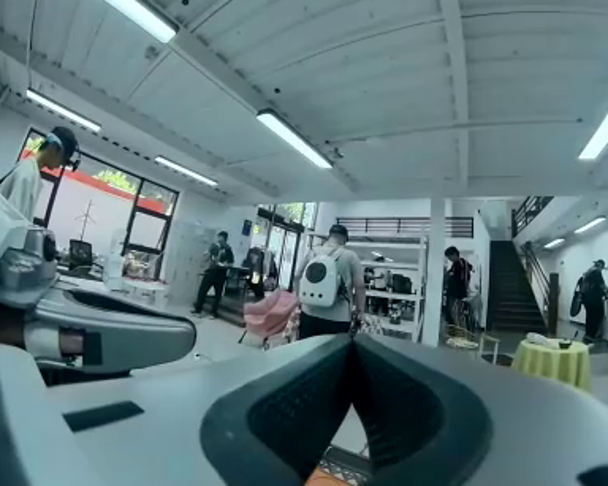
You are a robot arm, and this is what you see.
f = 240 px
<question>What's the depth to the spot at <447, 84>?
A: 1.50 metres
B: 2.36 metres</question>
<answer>A</answer>
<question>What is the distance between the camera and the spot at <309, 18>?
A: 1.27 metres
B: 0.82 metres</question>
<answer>A</answer>
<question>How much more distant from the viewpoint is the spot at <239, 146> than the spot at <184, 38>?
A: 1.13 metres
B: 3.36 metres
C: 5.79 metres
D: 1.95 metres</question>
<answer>D</answer>
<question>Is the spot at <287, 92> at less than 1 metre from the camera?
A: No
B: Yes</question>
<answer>A</answer>
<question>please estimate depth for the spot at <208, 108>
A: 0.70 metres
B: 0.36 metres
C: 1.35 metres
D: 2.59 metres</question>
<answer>D</answer>
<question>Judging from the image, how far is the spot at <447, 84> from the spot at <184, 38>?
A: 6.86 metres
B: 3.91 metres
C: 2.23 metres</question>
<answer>C</answer>
